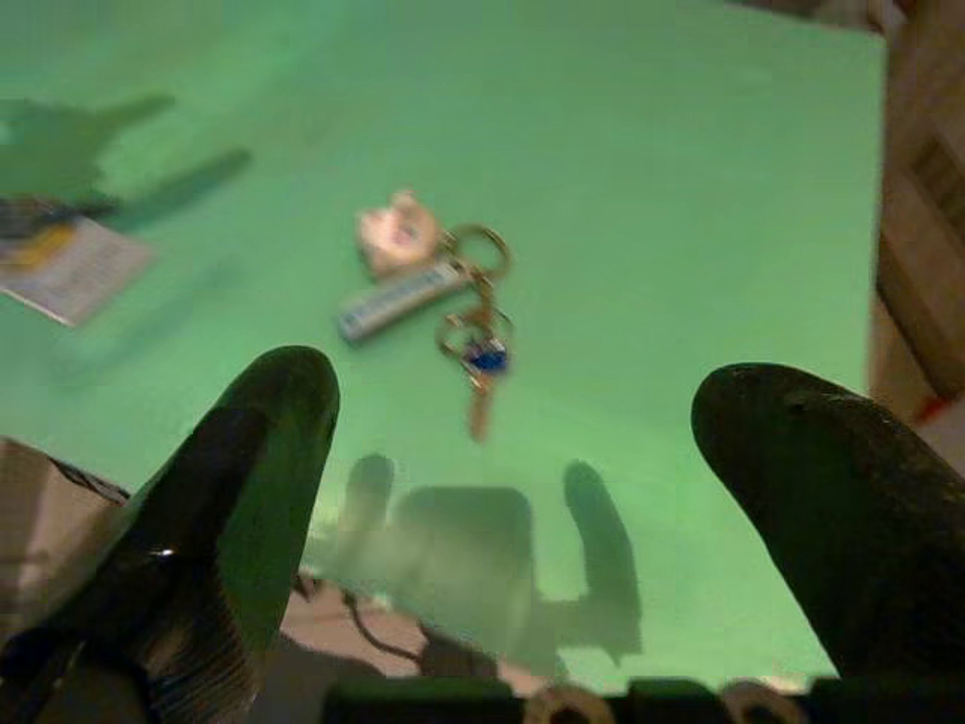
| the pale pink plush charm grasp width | 3.4 centimeters |
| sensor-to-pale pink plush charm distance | 25.7 centimeters |
